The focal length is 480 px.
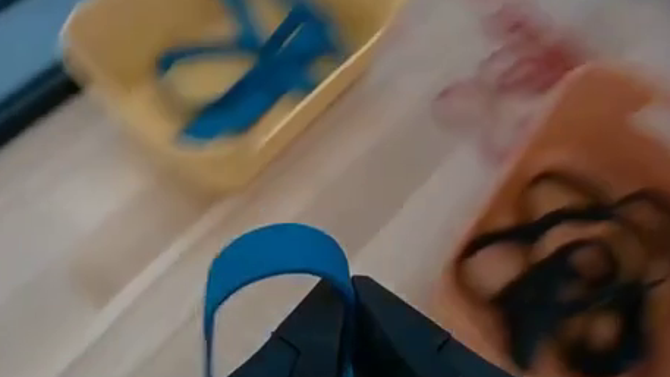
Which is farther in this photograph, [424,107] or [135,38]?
[424,107]

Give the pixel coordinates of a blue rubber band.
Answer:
(274,247)

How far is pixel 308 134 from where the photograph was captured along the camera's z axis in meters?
0.352

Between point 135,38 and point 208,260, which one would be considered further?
point 135,38

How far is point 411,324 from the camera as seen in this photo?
0.081m

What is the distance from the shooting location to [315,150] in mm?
346

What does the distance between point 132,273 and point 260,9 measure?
23.2 cm

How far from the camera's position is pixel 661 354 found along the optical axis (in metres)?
0.287

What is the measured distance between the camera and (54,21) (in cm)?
146.3

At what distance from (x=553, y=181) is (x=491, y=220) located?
59 millimetres

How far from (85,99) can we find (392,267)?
0.837ft

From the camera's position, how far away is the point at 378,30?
13.39 inches

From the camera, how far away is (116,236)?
0.298 meters

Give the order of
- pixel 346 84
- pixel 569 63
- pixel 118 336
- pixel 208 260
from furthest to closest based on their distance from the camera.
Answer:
pixel 569 63 → pixel 346 84 → pixel 208 260 → pixel 118 336

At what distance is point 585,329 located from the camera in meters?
0.297

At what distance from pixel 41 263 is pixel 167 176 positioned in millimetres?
98

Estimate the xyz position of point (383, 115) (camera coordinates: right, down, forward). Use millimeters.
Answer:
(36, -55, 368)

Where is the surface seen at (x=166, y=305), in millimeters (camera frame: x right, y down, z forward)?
(-104, 72, 281)
